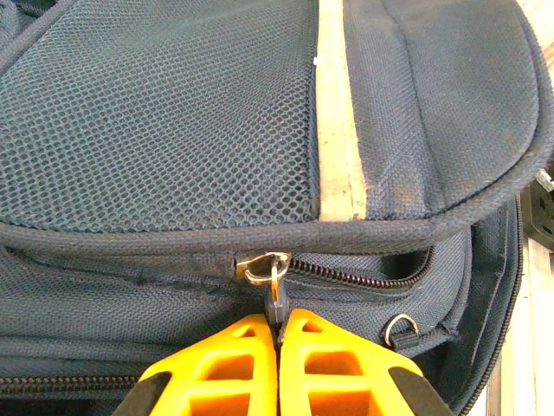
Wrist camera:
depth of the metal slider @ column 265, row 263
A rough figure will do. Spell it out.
Eight centimetres
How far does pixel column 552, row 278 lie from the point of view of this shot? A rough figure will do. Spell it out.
Twenty-nine centimetres
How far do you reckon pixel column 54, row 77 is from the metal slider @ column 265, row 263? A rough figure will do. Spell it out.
Seven centimetres
